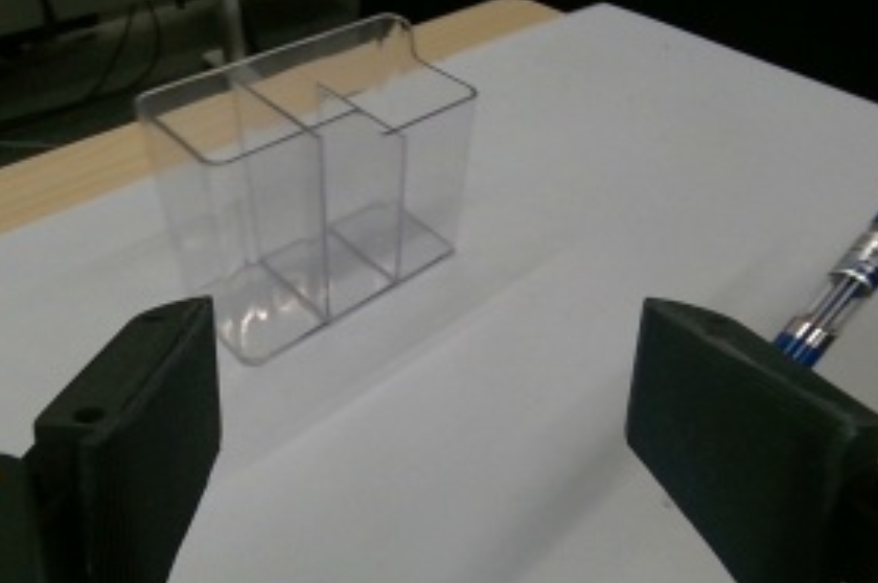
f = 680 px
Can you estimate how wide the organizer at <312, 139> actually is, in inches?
5.3 in
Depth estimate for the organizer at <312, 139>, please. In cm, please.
23.7 cm
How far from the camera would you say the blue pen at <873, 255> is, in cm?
17.8 cm
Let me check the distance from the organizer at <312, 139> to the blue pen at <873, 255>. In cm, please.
17.2 cm
